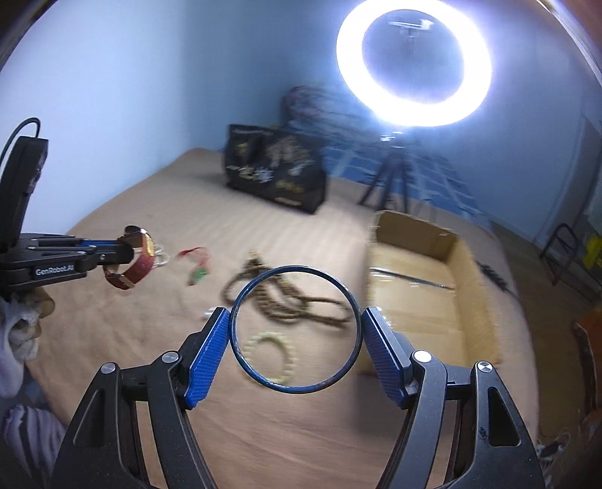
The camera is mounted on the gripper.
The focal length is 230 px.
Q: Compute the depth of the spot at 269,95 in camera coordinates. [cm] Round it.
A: Close to 93 centimetres.
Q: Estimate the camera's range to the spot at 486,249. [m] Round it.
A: That's 0.43 metres.
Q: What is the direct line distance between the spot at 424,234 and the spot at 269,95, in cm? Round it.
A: It comes to 98 centimetres.
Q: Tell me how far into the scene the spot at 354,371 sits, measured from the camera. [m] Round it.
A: Its depth is about 0.22 metres.
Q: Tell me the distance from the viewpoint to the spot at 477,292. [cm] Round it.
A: 25 centimetres from the camera.
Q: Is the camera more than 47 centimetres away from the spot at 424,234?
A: no
